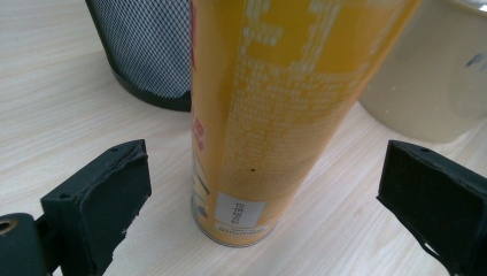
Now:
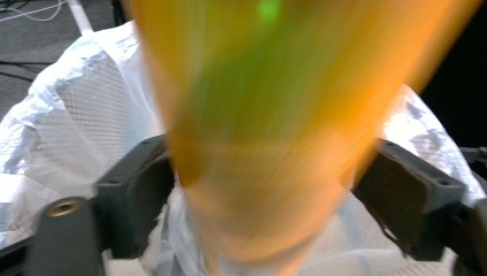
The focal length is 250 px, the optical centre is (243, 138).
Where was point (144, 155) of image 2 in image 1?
on the gripper
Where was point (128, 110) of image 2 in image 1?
out of view
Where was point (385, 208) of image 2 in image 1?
on the gripper
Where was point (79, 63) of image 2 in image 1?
out of view
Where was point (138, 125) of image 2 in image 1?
out of view
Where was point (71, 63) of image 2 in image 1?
out of view
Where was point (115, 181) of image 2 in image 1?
on the gripper
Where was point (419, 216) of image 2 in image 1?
on the gripper
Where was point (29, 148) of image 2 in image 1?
out of view
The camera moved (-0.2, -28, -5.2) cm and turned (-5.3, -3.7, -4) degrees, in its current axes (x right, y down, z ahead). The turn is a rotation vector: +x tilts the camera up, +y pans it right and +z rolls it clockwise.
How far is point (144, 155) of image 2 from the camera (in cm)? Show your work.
Match in image 1: it moves with the camera, so can't triangulate
Estimated depth: about 8.2 cm
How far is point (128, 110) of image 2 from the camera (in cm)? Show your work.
Match in image 1: out of view, so can't triangulate
Estimated depth: about 17.1 cm
